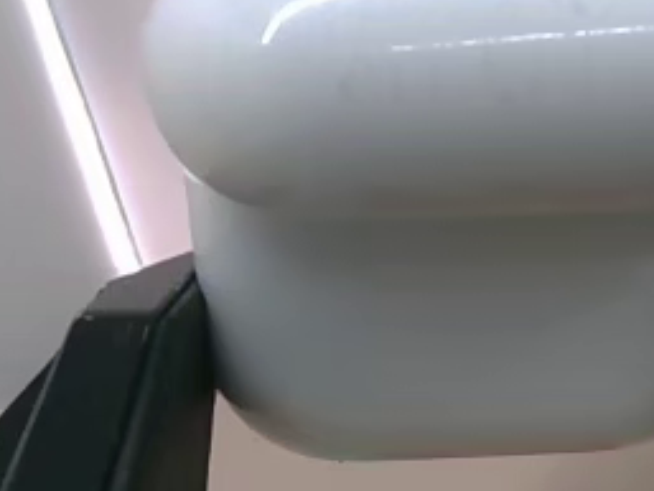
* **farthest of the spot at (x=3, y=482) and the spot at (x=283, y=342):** the spot at (x=283, y=342)
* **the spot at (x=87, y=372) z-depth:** 7.5 cm
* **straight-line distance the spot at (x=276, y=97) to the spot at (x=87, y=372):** 2.5 cm
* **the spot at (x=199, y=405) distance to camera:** 9.1 cm
